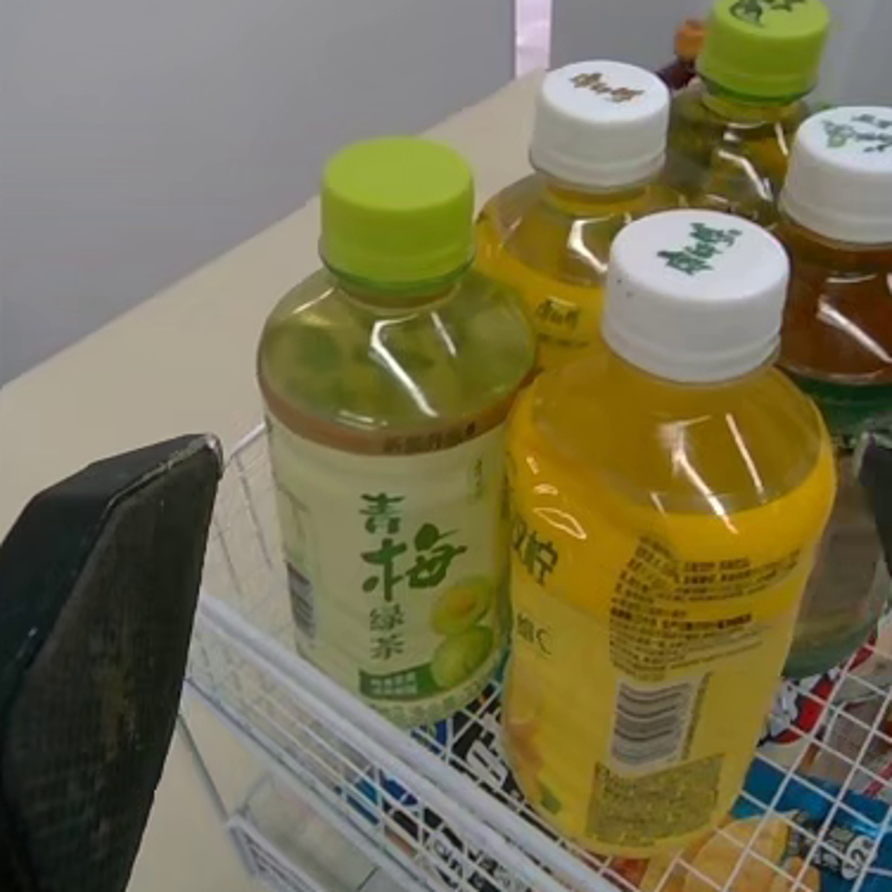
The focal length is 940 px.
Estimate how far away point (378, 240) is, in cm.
17.7
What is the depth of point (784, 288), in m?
0.162
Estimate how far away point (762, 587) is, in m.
0.168
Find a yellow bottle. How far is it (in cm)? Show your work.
Location: (672, 461)
Edge pixels: (511, 531), (817, 536)
Apparent size = sqrt((817 - 511)**2 + (536 - 531)**2) = 306 px
Physical size ~ 5.7 cm
Distance = focal length * physical size / apparent size = 940 * 5.7 / 306 = 17.5 cm
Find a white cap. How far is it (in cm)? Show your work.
Location: (698, 278)
Edge pixels: (608, 287), (780, 306)
Apparent size = sqrt((780 - 608)**2 + (306 - 287)**2) = 173 px
Physical size ~ 2.9 cm
Distance = focal length * physical size / apparent size = 940 * 2.9 / 173 = 15.8 cm
